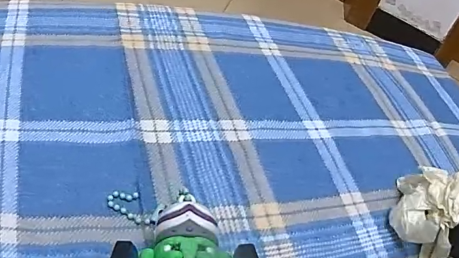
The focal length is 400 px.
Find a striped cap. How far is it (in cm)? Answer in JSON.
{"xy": [189, 219], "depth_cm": 12.3}
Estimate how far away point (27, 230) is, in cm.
13.2
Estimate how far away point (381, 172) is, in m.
0.193
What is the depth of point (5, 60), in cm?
18.5
